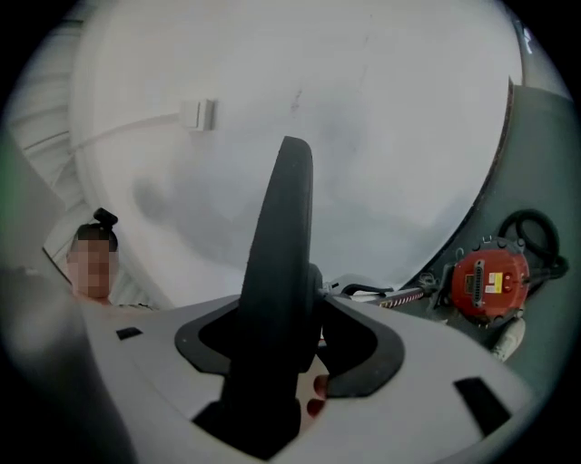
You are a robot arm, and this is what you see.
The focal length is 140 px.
nearest to cam (the surface at (x=196, y=237)|the surface at (x=361, y=167)) ... The surface at (x=361, y=167)
the surface at (x=376, y=124) to the surface at (x=372, y=129) dist ... 1.7 centimetres
lens-to-surface at (x=254, y=188) distance ... 42.4 centimetres
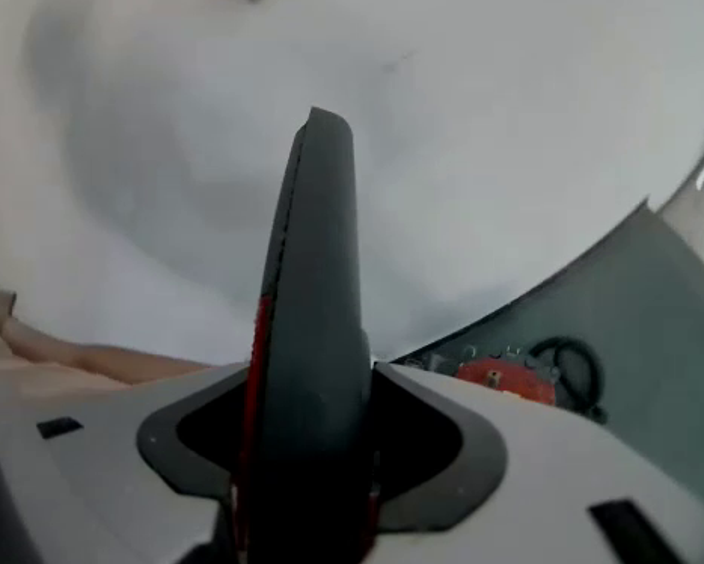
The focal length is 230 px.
nearest to cam (the surface at (x=229, y=216)|the surface at (x=246, y=91)) ... The surface at (x=246, y=91)
the surface at (x=159, y=326) to the surface at (x=246, y=91) dist ... 91.4 centimetres
lens-to-surface at (x=159, y=326) distance ... 73.2 centimetres
